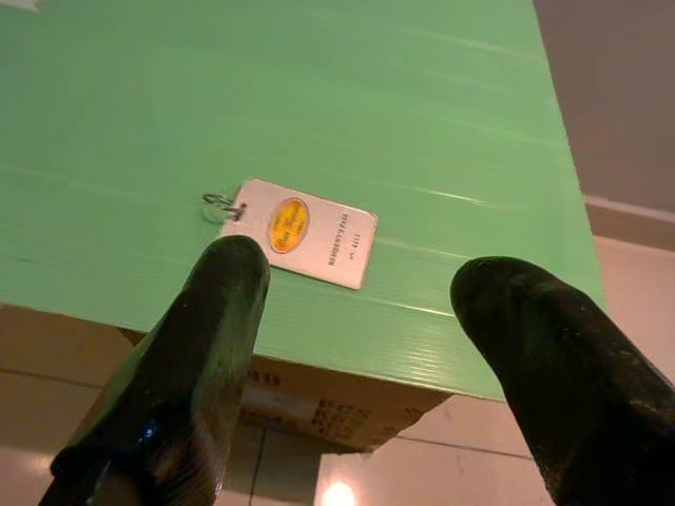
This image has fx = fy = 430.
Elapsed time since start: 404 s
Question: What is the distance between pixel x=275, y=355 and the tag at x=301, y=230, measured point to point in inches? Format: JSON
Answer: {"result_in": 2.6}

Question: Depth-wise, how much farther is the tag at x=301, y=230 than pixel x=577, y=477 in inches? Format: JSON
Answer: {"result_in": 5.9}

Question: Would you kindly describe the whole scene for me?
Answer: Two dark, rounded gripper fingers reach in from the bottom of the view towards a green sheet with a white tag lying on it. The tag has a yellow oval logo, some printed text and a metal ring at one end. A cardboard box is visible beneath the sheet, and there is a light tiled floor below.

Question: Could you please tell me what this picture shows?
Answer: A white pass tag with a yellow oval logo and a small metal ring lies on a green surface, with two dark gripper fingers in front of it.

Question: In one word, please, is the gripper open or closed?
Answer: Open

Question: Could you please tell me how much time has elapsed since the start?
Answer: 404 seconds

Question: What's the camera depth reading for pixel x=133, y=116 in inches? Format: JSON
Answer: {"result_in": 9.6}

